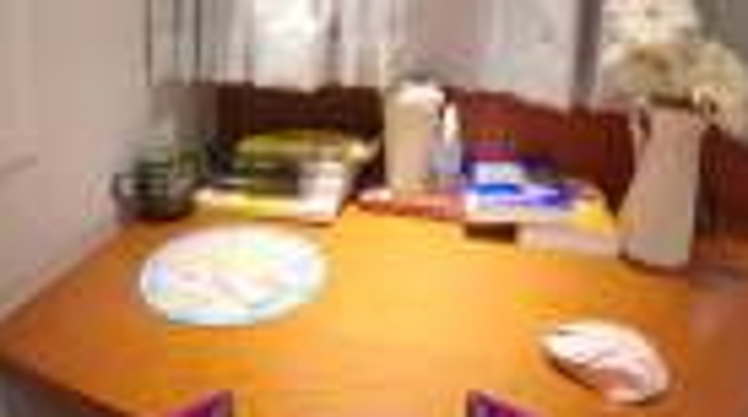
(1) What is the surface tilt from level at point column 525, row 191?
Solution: Around 5°
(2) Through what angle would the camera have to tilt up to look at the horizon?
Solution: Around 24°
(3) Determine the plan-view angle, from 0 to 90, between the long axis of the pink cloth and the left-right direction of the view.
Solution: Around 45°
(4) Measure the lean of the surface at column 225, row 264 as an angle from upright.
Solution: Around 90°
